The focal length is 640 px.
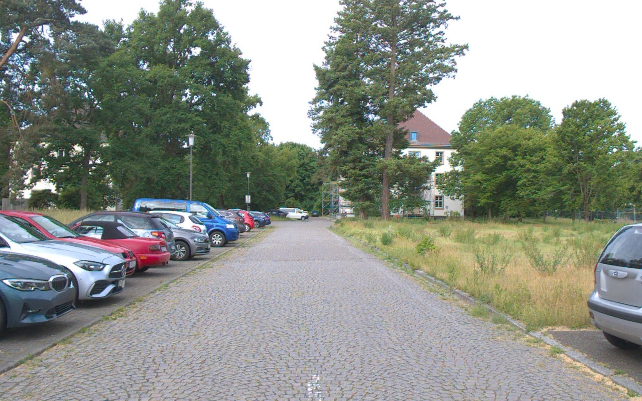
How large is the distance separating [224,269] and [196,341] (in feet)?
31.6

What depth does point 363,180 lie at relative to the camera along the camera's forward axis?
228 ft

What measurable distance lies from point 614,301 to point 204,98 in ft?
233

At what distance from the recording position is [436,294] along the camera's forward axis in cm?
1241

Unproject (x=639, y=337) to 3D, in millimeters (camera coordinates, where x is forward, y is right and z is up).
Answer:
(6465, 3240, -1330)

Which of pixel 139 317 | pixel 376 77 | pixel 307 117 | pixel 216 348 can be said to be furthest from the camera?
pixel 307 117

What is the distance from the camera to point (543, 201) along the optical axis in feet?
228

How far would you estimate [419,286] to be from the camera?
13.7 m

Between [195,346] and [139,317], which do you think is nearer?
[195,346]

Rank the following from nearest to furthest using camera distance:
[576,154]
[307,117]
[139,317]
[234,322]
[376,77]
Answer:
[234,322]
[139,317]
[576,154]
[376,77]
[307,117]

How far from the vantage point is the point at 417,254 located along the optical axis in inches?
767

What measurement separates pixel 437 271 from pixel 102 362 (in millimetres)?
10484

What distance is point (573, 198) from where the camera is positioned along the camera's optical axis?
60.1m

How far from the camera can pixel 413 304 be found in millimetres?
10978

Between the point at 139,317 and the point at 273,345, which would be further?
the point at 139,317

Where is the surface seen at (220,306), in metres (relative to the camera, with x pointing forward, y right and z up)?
(10.33, -1.62, -1.62)

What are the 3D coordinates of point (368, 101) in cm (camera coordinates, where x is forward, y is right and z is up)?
(7021, 514, 1034)

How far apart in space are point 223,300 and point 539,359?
5.70m

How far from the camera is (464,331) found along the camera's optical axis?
8364 mm

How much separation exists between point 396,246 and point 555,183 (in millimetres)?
38801

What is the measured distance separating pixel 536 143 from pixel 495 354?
6656 cm

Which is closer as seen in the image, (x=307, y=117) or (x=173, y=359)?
(x=173, y=359)

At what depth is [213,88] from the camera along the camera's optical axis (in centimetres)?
7562
